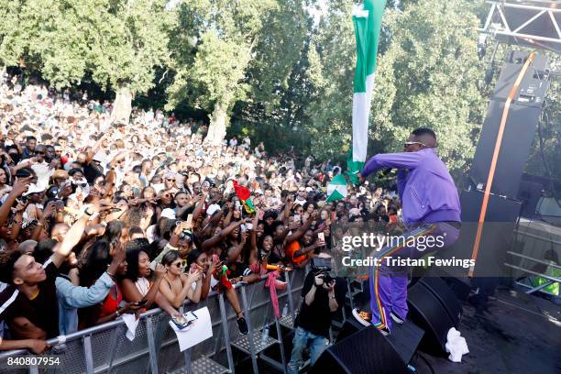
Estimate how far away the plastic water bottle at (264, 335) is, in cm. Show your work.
Endpoints: (266, 325), (264, 344)
Real size: about 25.0 cm
Apparent size = sqrt((266 - 264)^2 + (344 - 325)^2) = 19 px
Focal length: about 420 px
Distance from the camera = focal length * real size / apparent size = 420 * 25.0 / 19 = 552.6 cm
